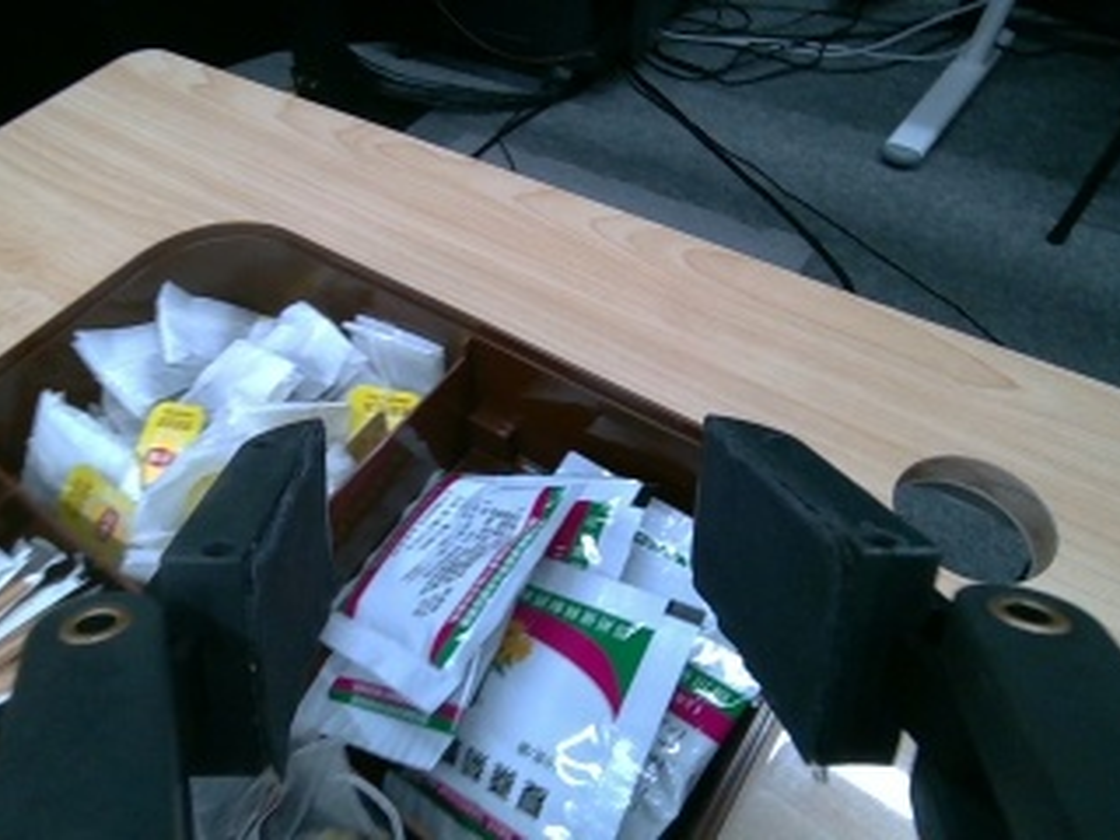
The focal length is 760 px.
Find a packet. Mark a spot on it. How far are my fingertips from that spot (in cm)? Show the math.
Where the fingertips would meet: at (510, 463), depth ≈ 11.2 cm
Packet: at (537, 775), depth ≈ 18.1 cm
Forward = object depth - fingertip depth = 18.1 - 11.2 = 6.9 cm
Right of the fingertips ≈ 1.2 cm
Down from the fingertips ≈ 7.8 cm
Total distance = sqrt(forward^2 + right^2 + down^2) = sqrt(6.9^2 + 1.2^2 + 7.8^2) = 10.5 cm
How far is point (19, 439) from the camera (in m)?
0.267
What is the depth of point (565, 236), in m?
0.364
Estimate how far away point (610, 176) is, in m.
1.474
